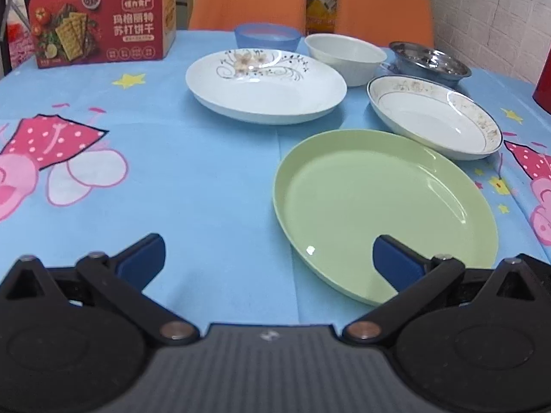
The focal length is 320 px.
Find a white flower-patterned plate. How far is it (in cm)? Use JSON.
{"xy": [267, 87], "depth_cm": 38.3}
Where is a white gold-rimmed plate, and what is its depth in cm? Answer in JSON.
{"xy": [434, 117], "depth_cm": 36.6}
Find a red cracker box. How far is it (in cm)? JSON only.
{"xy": [102, 18], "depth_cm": 37.9}
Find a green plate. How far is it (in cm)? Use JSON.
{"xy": [382, 209], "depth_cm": 23.3}
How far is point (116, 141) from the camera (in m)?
0.271
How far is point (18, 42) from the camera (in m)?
1.236
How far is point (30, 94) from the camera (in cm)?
33.4
